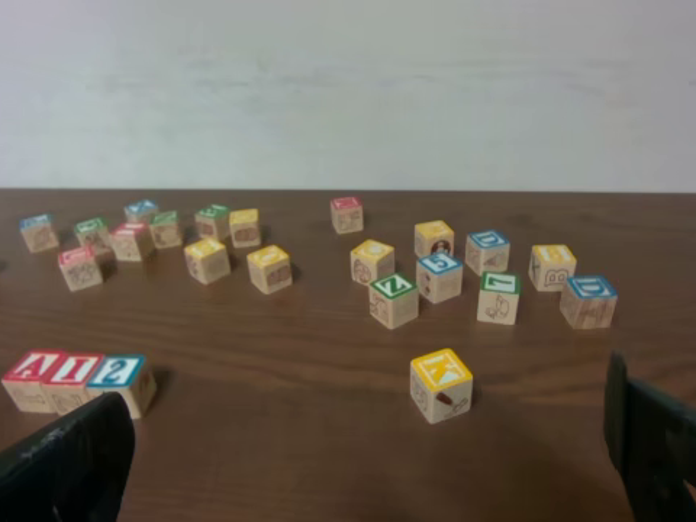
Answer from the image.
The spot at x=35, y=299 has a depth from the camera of 450 mm.
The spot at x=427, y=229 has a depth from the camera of 459 mm.
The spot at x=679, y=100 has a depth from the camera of 513 mm.
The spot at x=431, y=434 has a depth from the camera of 293 mm.
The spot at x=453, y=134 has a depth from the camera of 572 mm.
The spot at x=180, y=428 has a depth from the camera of 309 mm.
